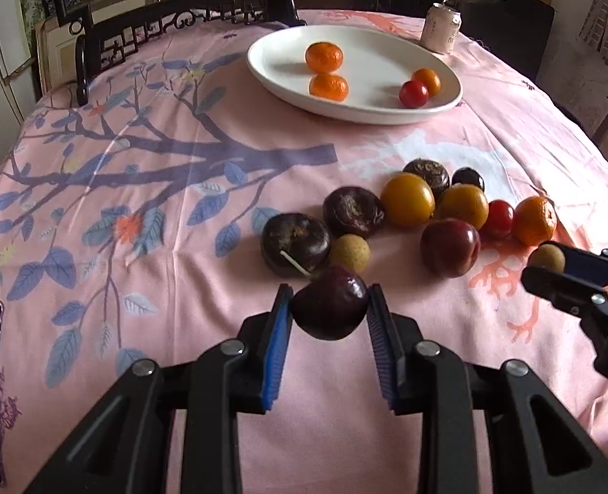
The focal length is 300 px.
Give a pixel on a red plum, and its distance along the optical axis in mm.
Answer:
[449,246], 161 mm

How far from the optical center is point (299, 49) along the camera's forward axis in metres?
0.342

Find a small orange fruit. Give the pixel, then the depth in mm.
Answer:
[427,80], 275 mm

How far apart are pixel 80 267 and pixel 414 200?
241 millimetres

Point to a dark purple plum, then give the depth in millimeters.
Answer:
(330, 308), 110 millimeters

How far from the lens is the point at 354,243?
0.174m

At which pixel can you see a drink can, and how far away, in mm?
(442, 28), 376 mm

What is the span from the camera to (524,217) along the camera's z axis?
184 millimetres

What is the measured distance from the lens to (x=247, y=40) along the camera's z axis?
0.388m

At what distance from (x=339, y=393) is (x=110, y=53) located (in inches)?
21.05

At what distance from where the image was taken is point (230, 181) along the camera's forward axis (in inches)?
8.77

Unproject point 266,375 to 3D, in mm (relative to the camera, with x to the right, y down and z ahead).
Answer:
(-11, 36, 78)

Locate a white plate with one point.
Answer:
(280, 74)

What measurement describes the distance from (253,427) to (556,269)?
0.188 m

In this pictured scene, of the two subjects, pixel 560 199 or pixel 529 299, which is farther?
pixel 560 199

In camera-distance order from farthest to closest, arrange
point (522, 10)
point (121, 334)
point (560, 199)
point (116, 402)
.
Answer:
point (522, 10) > point (560, 199) > point (121, 334) > point (116, 402)

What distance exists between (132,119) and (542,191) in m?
0.448

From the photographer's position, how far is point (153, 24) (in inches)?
13.25

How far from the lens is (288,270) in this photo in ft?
0.568

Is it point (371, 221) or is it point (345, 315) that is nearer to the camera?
point (345, 315)

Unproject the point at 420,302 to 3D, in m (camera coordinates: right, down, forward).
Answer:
(0.071, 0.036, 0.175)

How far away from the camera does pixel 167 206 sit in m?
0.208

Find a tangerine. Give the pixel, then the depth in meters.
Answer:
(535, 220), 0.177 meters
